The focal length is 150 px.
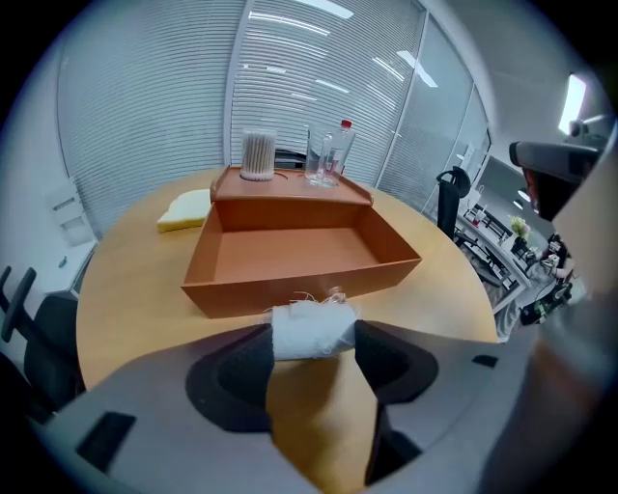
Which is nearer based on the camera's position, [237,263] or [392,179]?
[237,263]

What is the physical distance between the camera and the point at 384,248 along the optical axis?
209 mm

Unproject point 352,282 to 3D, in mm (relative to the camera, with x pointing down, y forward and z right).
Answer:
(33, 139, 40)

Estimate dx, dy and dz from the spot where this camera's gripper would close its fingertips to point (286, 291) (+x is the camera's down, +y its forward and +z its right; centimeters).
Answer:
(-1.8, 0.4, -2.9)

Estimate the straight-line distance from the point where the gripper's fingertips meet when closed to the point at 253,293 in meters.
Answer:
0.056

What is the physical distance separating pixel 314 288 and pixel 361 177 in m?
1.119

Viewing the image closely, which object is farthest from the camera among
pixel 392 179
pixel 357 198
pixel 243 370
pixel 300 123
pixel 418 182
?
pixel 418 182

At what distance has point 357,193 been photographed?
0.257 metres

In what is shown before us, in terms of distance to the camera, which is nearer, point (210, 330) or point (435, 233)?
point (210, 330)

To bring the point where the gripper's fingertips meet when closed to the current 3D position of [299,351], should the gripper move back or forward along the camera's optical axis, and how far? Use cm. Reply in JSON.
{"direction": "back", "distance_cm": 2.6}

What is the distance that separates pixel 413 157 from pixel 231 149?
4.741 feet

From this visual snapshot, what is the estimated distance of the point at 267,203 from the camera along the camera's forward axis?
0.593ft

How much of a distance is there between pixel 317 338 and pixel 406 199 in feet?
5.770

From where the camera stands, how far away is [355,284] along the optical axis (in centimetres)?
14.4

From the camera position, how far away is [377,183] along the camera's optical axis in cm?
108.0

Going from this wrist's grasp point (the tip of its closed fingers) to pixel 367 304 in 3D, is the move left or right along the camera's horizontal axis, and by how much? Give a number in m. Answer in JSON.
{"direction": "right", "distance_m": 0.059}

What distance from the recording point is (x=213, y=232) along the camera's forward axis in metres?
0.148

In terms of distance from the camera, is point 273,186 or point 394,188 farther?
point 394,188

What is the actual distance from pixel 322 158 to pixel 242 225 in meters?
0.161

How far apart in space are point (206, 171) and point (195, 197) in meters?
0.349

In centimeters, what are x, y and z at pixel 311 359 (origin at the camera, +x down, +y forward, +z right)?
(9.5, 10.7, 0.0)

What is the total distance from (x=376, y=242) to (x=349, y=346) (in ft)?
0.578

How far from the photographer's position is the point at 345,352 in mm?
116

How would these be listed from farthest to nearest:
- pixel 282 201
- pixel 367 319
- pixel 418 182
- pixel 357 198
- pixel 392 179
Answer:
1. pixel 418 182
2. pixel 392 179
3. pixel 357 198
4. pixel 282 201
5. pixel 367 319

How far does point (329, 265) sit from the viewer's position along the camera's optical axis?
19.0cm

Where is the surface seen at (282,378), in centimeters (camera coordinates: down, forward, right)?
(10.3, 9.1, -2.3)

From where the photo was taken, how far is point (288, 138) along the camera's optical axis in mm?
677
